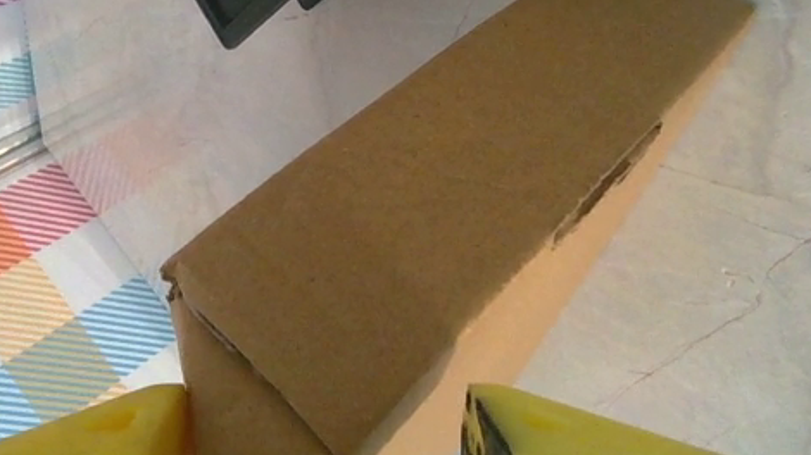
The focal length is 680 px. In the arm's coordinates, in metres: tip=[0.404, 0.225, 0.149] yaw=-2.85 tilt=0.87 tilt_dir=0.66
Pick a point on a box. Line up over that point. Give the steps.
Box: pixel (401, 266)
Spot straight below the gripper: (325, 419)
Error right in the picture ≈ -0.005 m (measured parallel to the ground, though from here the point appears right of the landing spot)
Error up in the picture ≈ 0.011 m
Picture right, in the arm's axes = (cos(yaw), sin(yaw)) = (cos(-2.85), sin(-2.85)) = (-0.958, -0.287)
Picture up, in the arm's axes = (-sin(yaw), cos(yaw)) = (0.287, -0.958)
Move = error right * picture right + error up * picture up = -0.005 * (-0.958, -0.287) + 0.011 * (0.287, -0.958) = (0.008, -0.009) m
Target = tip + move = (0.404, 0.225) + (0.008, -0.009) = (0.412, 0.216) m
Distance to move = sqrt(0.008^2 + (-0.009)^2) = 0.012 m
Lined up before the move (within 0.02 m)? 0.012 < 0.02, so yes
